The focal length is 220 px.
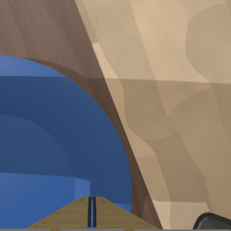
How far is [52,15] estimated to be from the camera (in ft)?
0.543

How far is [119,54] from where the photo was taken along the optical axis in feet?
0.565

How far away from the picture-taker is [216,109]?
181 millimetres

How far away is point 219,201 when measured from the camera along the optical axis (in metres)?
0.187

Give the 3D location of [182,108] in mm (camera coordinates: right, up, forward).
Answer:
(53, 6, 179)

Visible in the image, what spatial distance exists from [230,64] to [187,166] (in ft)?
0.280

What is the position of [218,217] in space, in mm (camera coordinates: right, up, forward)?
(80, -80, 180)

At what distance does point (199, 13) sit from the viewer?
0.174 m

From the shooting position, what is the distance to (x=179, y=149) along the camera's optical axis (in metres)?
0.181

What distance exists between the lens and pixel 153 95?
0.176 m

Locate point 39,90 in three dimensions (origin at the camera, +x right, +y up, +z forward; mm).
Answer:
(-57, 19, 157)

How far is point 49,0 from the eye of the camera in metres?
0.164

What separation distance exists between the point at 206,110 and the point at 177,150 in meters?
0.039

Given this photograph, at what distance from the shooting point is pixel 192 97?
0.586 feet

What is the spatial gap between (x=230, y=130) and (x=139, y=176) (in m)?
0.081
